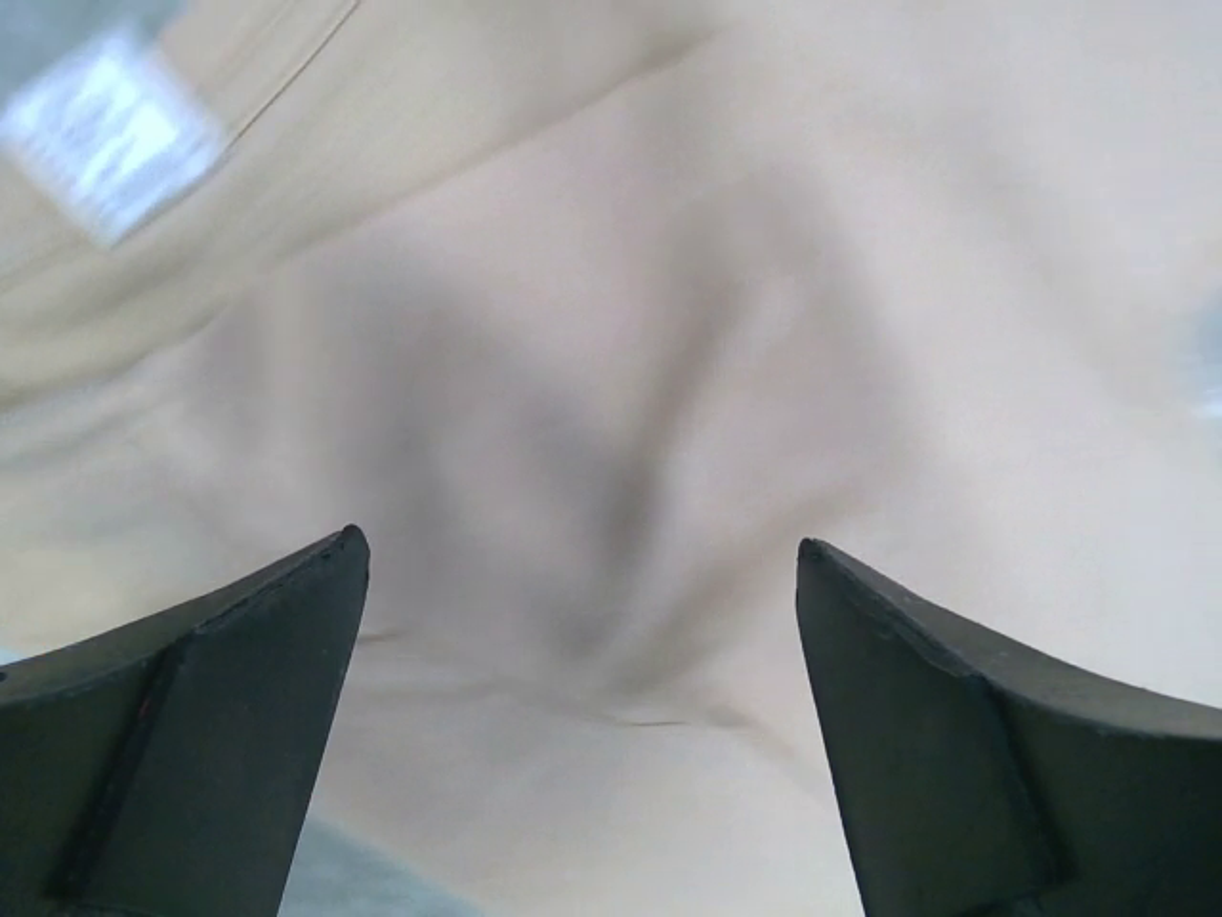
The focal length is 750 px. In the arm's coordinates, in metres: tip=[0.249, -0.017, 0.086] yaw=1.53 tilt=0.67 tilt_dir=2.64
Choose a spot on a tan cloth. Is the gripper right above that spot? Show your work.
Tan cloth: at (854, 277)
Spot straight below the gripper: (500, 445)
Error right in the image ≈ 0.117 m
Error up in the image ≈ 0.048 m
Image right, in the arm's axes = (cos(yaw), sin(yaw)) = (cos(1.53), sin(1.53)) = (0.041, 0.999)
Image up, in the arm's axes = (-sin(yaw), cos(yaw)) = (-0.999, 0.041)
Move = error right × image right + error up × image up = 0.117 × (0.041, 0.999) + 0.048 × (-0.999, 0.041) = (-0.043, 0.119) m
New position = tip + move = (0.249, -0.017) + (-0.043, 0.119) = (0.206, 0.102) m
Distance to move = √((-0.043)² + 0.119²) = 0.127 m
Lined up (within 0.02 m)? 0.127 ≥ 0.02, so no
